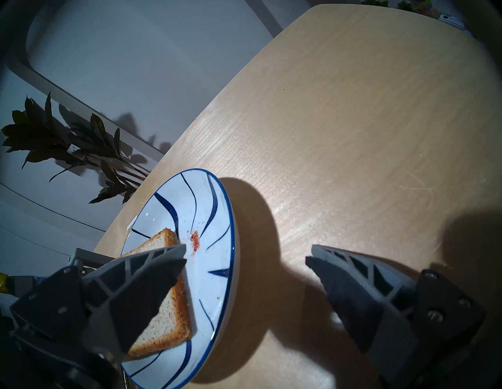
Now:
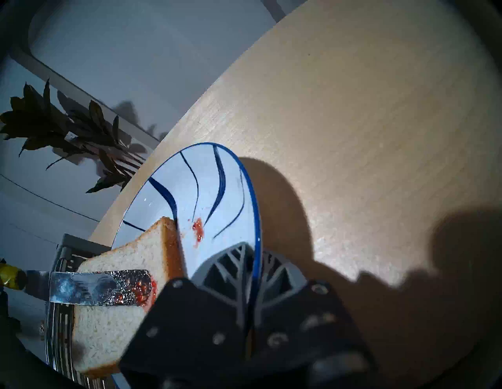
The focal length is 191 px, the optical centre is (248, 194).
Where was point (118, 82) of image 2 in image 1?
[119, 94]
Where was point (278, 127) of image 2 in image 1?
[260, 153]
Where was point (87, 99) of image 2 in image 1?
[88, 112]
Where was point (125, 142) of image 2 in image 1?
[126, 153]
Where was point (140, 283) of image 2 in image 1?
hidden
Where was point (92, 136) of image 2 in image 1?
[94, 148]
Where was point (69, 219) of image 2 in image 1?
[73, 229]
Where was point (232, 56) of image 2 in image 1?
[228, 67]
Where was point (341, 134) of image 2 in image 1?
[308, 162]
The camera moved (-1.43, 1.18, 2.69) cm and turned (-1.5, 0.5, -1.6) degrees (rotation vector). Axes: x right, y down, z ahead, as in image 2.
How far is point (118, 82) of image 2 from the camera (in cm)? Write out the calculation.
Same point in image 1: (119, 94)
Lens distortion: too large to triangulate
Estimated depth ≈ 123.0 cm
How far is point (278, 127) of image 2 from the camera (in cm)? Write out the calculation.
Same point in image 1: (260, 153)
Lens distortion: small
Corrected for the turn = (260, 153) rotated by (1.5, -0.5, 1.6) degrees = (260, 148)
Disparity in y = 148 - 127 = 21 px
Pixels from centre = 148 - 194 = -46 px
Depth = (focal length × move down - pixels from centre × move ahead) / disparity = (191 × 1.18 - (-46) × 2.69) / 21 = (225.38 - (-123.74)) / 21 = 349.12 / 21 = 16.6 cm
